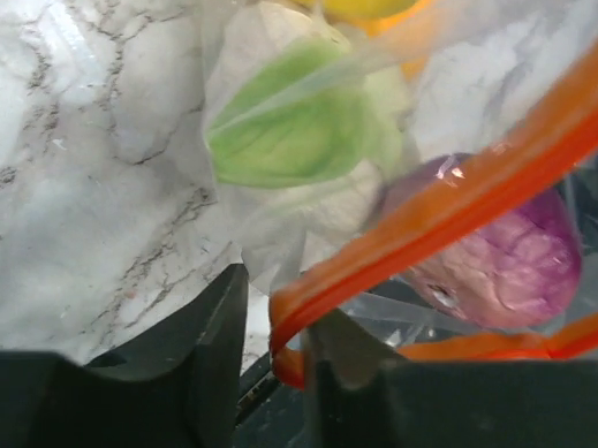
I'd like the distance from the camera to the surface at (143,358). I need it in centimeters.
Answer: It's about 7.5 cm away.
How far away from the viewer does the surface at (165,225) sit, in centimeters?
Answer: 24.3 cm from the camera.
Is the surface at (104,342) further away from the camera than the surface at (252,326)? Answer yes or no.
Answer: no
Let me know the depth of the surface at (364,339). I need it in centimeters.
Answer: Roughly 8.9 cm.
